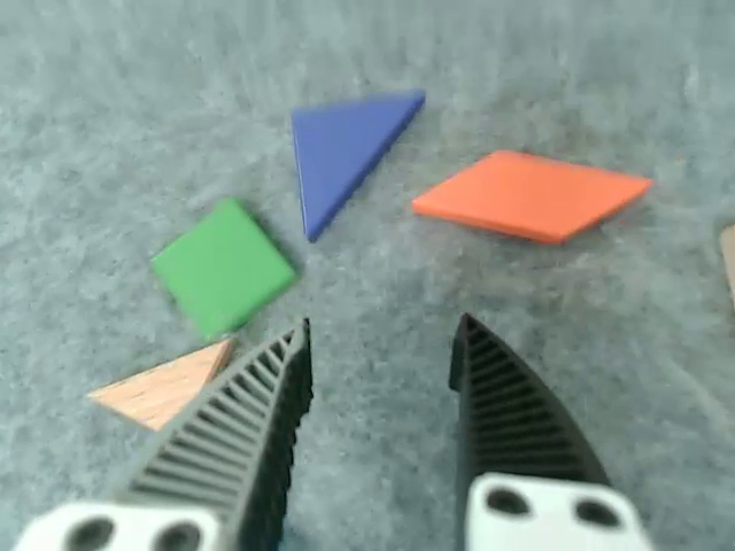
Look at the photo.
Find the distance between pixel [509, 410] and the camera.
Estimated at 3.8 inches.
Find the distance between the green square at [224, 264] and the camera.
Estimated at 6.1 inches.
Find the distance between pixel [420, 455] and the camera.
Estimated at 5.9 inches.
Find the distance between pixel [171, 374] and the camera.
Estimated at 5.8 inches.
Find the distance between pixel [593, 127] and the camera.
Estimated at 6.7 inches.
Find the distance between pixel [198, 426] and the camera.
Estimated at 3.6 inches.
